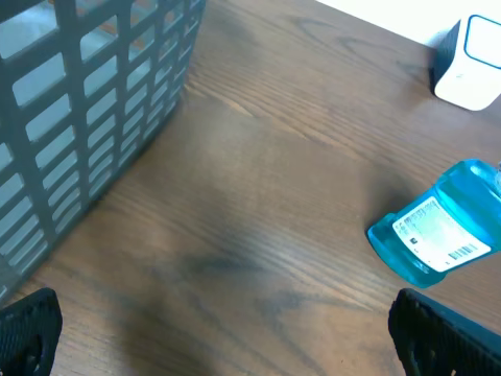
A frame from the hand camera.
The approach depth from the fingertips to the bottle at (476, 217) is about 6 inches.
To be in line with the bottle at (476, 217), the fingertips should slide 8 inches to the right.
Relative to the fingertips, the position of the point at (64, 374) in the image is lower.
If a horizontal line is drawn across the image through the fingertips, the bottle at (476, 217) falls above it.
